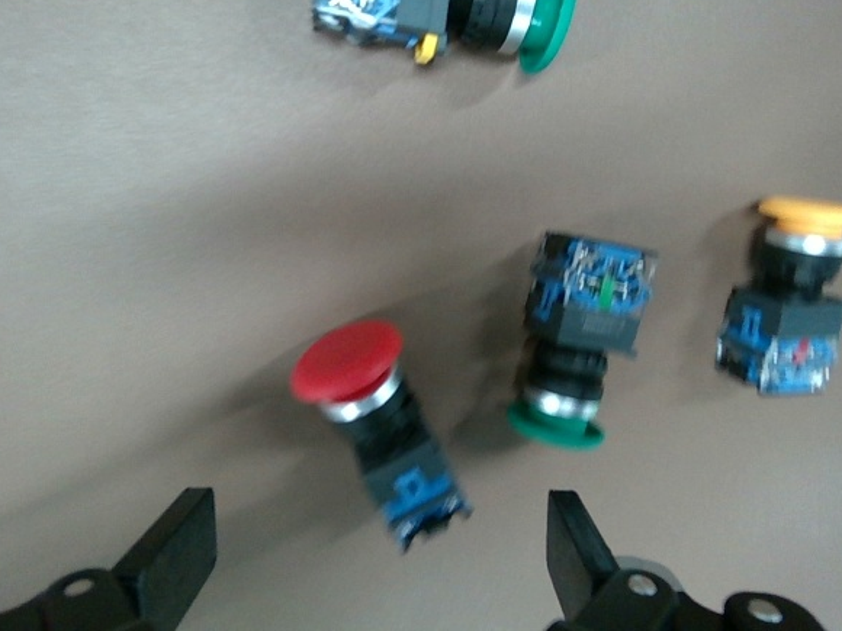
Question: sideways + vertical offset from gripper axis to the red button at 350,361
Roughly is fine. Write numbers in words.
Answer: Eleven millimetres to the left, thirty-seven millimetres up

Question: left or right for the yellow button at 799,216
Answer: Right

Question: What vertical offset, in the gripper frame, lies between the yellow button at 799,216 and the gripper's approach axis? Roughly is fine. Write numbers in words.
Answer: Eighty-six millimetres up

